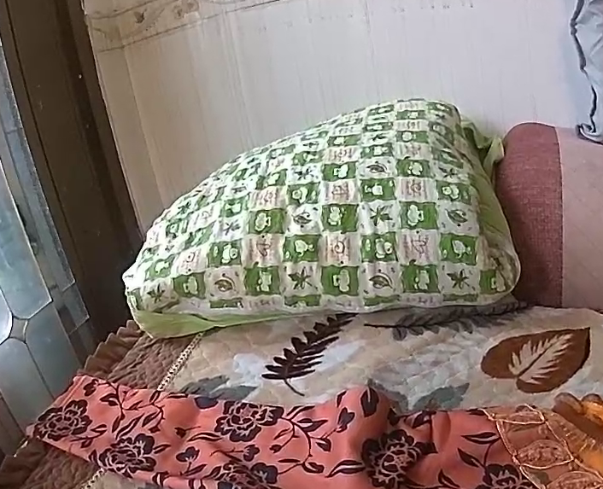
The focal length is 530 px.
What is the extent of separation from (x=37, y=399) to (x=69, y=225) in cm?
38.0

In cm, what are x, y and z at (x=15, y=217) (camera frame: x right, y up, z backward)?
(-57.4, 9.1, -96.0)

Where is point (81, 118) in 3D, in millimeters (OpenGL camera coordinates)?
(-495, 316, -1114)

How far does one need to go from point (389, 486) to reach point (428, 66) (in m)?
0.797

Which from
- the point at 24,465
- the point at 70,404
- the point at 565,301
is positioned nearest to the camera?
the point at 24,465

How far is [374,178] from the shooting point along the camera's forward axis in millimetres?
667

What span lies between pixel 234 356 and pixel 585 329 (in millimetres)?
452

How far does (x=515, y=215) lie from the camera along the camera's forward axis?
28.41 inches

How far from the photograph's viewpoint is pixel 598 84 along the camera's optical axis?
2.368 feet

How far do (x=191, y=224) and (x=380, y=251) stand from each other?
0.858 ft

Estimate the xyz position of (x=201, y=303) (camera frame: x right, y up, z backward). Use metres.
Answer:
(-0.129, -0.073, -0.665)

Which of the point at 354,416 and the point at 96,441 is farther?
the point at 96,441

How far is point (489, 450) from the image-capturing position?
0.414m

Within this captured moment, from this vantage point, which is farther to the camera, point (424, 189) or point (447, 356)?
point (424, 189)

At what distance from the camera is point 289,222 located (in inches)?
26.06

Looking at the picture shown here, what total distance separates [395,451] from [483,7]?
0.807 metres

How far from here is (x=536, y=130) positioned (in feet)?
2.725

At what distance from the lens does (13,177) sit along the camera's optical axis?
0.952 metres

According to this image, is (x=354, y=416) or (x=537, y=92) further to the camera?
(x=537, y=92)

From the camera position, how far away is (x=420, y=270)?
0.617m

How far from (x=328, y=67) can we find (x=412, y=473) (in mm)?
835

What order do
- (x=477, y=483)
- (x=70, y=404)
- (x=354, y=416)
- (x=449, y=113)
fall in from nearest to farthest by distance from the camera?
(x=477, y=483) → (x=354, y=416) → (x=70, y=404) → (x=449, y=113)

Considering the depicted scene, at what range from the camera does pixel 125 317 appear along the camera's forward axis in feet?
3.997
